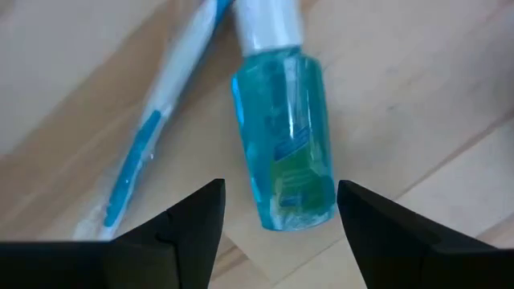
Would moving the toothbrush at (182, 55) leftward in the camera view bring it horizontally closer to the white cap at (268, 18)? No.
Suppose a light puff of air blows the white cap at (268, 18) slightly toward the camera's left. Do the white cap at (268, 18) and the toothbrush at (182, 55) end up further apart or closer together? Closer together.
